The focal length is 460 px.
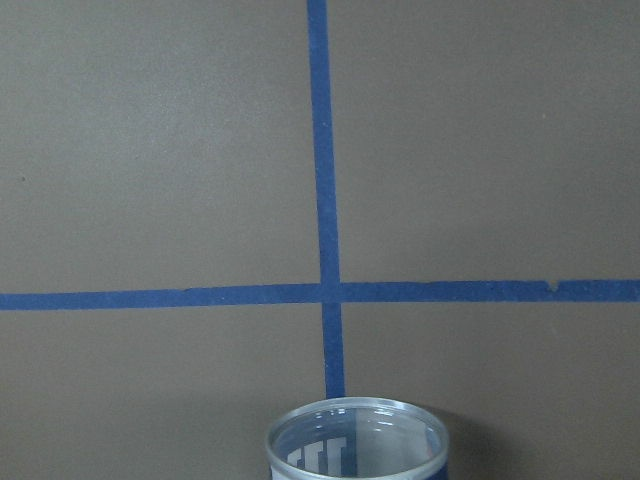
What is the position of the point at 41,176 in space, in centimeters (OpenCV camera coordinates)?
(-16.5, -3.9, 27.5)

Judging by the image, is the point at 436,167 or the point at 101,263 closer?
the point at 436,167

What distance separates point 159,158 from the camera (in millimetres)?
256

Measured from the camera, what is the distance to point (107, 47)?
262 mm

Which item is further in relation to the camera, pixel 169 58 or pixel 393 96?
pixel 169 58

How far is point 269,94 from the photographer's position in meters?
0.240

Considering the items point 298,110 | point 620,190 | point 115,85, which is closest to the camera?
point 620,190

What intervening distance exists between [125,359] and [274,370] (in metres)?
0.090

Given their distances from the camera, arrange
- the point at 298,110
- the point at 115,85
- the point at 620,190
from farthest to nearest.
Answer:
the point at 115,85, the point at 298,110, the point at 620,190

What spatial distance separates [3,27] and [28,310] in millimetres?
172

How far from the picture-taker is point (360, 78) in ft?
0.751

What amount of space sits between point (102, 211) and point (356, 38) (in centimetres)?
16.9

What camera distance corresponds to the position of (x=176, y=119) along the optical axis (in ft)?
0.831

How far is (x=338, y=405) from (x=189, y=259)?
4.34 inches

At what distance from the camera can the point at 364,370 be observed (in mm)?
233

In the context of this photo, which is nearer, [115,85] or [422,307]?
[422,307]

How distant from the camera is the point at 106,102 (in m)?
0.263

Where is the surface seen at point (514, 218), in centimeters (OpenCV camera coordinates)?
(9.0, -1.1, 21.4)

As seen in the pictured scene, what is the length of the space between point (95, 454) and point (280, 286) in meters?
0.153

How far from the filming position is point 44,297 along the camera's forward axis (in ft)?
0.908

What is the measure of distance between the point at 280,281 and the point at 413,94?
114 mm

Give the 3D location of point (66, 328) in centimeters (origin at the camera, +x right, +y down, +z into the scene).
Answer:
(-15.0, 5.1, 27.4)

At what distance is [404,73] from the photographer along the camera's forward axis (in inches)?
8.82
